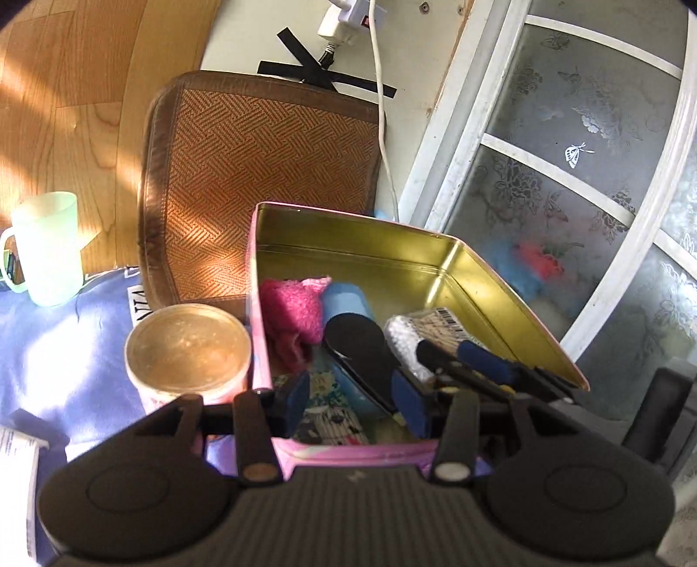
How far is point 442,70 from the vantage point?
471mm

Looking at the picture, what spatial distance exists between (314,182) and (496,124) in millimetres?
346

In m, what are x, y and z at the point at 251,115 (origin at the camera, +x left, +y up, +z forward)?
(0.127, 0.223, 0.332)

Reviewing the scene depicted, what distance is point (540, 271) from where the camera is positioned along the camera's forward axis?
47.7cm

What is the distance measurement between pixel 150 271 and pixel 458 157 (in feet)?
1.766

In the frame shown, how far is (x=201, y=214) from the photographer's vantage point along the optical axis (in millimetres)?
371

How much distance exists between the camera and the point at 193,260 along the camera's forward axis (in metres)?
0.354

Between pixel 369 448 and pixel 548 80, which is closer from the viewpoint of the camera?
pixel 369 448

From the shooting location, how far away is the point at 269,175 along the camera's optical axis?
0.398 meters

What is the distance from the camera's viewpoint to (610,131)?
327mm

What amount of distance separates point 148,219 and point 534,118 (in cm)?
59.7

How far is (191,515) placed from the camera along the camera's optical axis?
43 millimetres

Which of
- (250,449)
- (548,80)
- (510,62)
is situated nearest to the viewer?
(250,449)

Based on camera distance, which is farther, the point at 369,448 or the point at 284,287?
the point at 284,287

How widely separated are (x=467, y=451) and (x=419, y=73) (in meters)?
0.583

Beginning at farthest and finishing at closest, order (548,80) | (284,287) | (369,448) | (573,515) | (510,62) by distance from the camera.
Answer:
1. (510,62)
2. (548,80)
3. (284,287)
4. (369,448)
5. (573,515)

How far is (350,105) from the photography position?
0.407 metres

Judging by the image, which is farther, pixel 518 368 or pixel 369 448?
pixel 518 368

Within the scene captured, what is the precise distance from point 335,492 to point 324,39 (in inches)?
18.79

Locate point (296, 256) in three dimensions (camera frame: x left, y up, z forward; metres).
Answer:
(0.077, 0.056, 0.410)

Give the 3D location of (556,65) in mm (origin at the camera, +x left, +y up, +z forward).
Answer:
(-337, 395, 360)

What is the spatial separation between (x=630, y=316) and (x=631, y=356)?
0.191 feet

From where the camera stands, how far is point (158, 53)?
231 millimetres
